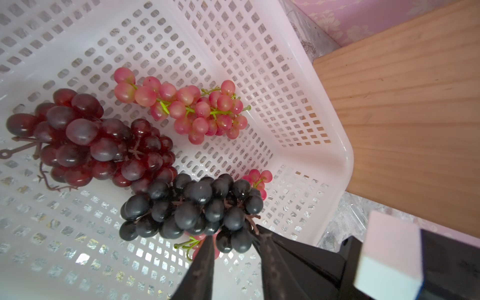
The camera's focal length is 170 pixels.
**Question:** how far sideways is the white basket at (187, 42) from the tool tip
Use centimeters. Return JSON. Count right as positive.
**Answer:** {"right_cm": -6.3}

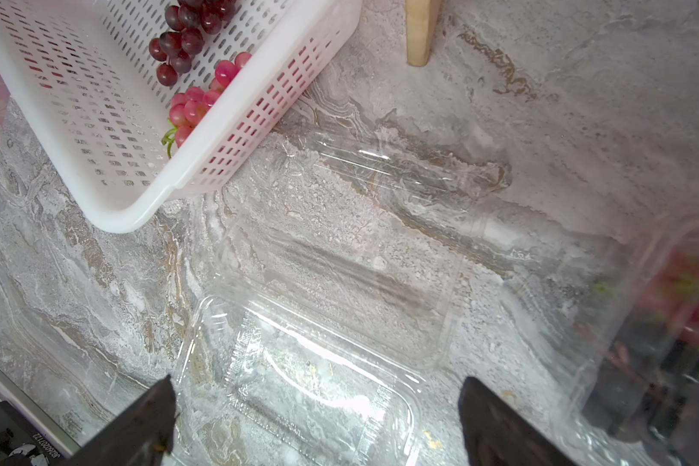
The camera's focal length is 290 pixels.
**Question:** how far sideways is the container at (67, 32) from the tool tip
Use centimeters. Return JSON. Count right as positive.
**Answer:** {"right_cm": -25.6}

